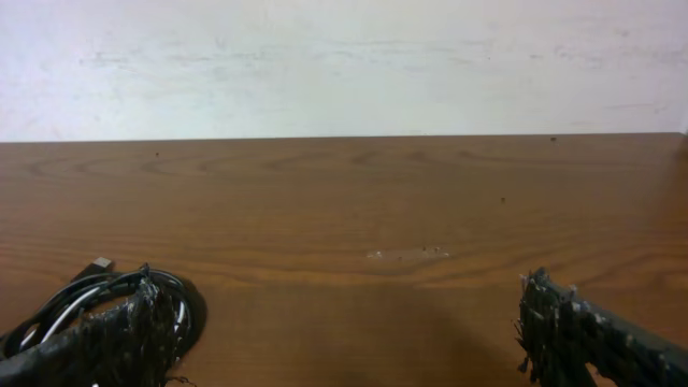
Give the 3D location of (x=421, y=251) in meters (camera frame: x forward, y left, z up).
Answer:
(0.358, -0.083, -0.061)

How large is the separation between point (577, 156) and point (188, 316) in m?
0.55

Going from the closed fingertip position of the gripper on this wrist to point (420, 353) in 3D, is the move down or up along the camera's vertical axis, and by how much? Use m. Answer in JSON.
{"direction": "down", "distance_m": 0.087}

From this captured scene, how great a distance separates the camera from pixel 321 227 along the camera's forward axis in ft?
1.31

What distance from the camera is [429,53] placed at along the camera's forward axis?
0.53m

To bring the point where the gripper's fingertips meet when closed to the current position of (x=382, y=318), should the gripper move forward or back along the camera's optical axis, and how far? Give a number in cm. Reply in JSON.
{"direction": "forward", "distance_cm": 19.7}

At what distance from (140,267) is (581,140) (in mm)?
650

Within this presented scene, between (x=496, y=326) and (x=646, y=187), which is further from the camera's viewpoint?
(x=646, y=187)

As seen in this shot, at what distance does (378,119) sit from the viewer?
585 millimetres

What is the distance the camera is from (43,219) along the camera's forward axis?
444 millimetres

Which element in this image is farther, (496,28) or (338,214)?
(496,28)

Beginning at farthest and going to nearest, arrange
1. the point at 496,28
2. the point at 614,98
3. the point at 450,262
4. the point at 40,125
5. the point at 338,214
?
the point at 40,125
the point at 614,98
the point at 496,28
the point at 338,214
the point at 450,262

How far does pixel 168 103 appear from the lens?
582 millimetres

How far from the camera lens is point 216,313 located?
305mm

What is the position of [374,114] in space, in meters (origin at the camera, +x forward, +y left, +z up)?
(0.579, -0.056, 0.129)

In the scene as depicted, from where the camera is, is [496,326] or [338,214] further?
[338,214]

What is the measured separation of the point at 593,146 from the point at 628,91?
0.381 feet

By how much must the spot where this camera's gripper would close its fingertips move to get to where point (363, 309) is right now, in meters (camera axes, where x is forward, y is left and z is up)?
(0.206, -0.020, -0.066)

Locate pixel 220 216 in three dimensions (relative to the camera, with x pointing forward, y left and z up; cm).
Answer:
(42.9, 14.8, -3.0)

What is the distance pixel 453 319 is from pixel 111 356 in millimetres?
267

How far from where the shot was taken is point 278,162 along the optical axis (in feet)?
1.78

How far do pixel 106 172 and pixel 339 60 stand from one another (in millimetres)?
405

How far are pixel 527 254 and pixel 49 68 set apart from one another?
74.1cm

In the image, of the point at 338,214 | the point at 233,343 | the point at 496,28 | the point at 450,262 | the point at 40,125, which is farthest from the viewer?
the point at 40,125

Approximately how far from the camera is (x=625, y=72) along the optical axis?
0.55 m

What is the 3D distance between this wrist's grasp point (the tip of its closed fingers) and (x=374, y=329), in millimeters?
205

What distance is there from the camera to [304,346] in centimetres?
27.3
